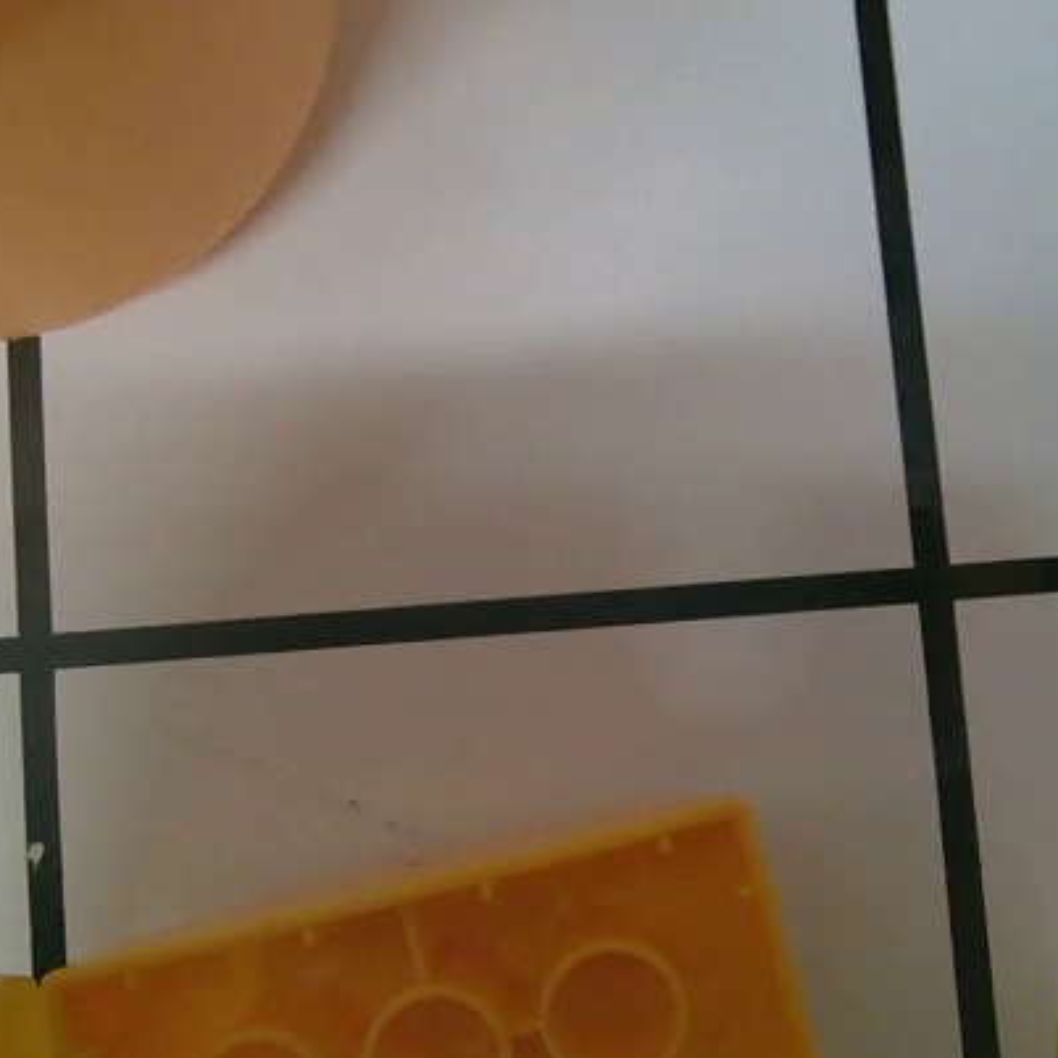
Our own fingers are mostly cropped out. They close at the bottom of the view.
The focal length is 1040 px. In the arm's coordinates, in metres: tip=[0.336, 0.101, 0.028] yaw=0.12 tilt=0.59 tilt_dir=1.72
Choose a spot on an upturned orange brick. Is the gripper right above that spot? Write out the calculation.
Upturned orange brick: pixel (453, 1040)
Going straight down, the gripper lands at: (551, 1026)
Offset right in the picture: about -0.009 m
Offset up in the picture: about -0.001 m
Picture right, in the arm's axes = (cos(yaw), sin(yaw)) = (cos(0.12), sin(0.12)) = (0.993, 0.120)
Picture up, in the arm's axes = (-sin(yaw), cos(yaw)) = (-0.120, 0.993)
Move = offset right * picture right + offset up * picture up = -0.009 * (0.993, 0.120) + (-0.001) * (-0.120, 0.993) = (-0.009, -0.002) m
Target = tip + move = (0.336, 0.101) + (-0.009, -0.002) = (0.327, 0.099) m
Length of the move = sqrt((-0.009)^2 + (-0.002)^2) = 0.009 m
Lined up (within 0.02 m)? 0.009 < 0.02, so yes
